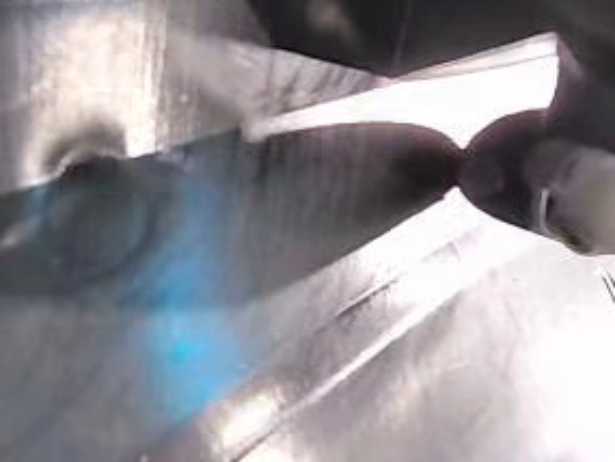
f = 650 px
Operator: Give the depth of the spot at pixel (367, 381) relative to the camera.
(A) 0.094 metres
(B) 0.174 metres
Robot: A
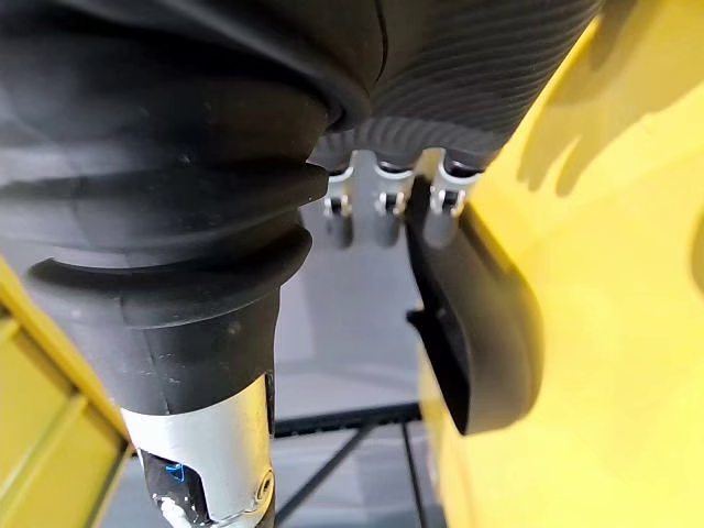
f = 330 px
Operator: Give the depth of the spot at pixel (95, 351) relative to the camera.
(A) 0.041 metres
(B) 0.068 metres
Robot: B
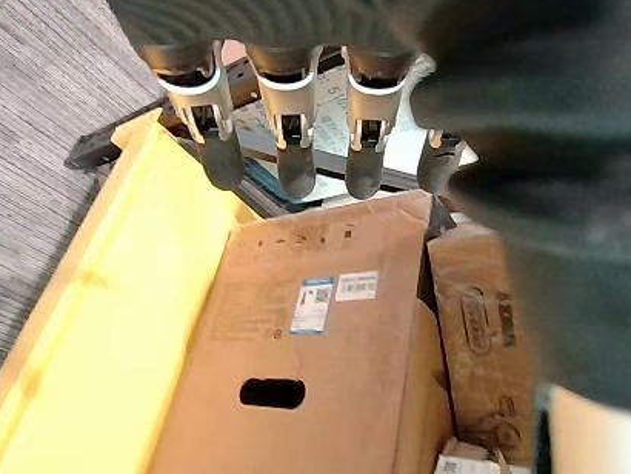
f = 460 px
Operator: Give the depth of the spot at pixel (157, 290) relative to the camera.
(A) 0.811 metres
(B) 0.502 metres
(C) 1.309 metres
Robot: B
